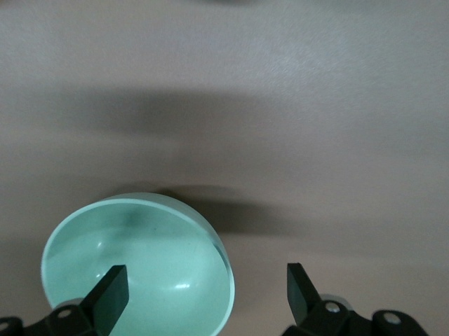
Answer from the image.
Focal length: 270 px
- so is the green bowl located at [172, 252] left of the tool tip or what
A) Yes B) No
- A
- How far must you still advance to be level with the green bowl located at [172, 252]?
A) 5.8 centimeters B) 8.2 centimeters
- A
